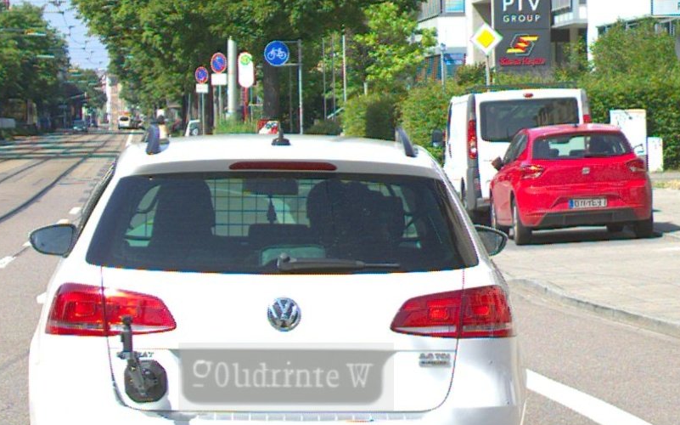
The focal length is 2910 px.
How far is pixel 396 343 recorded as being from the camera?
9.11 m

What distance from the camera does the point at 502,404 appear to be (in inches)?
359

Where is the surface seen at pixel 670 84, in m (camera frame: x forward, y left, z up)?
(64.00, -7.29, 2.80)

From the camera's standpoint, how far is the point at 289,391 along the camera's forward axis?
913cm

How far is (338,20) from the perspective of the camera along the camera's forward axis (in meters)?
72.1

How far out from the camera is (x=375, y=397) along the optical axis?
9094 millimetres

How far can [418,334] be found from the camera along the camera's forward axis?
9123mm

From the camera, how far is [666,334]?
68.7ft

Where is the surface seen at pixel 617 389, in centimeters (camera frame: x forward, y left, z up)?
(1628, -155, -98)

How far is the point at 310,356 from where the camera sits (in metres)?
9.39

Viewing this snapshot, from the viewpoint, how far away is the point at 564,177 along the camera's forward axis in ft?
116
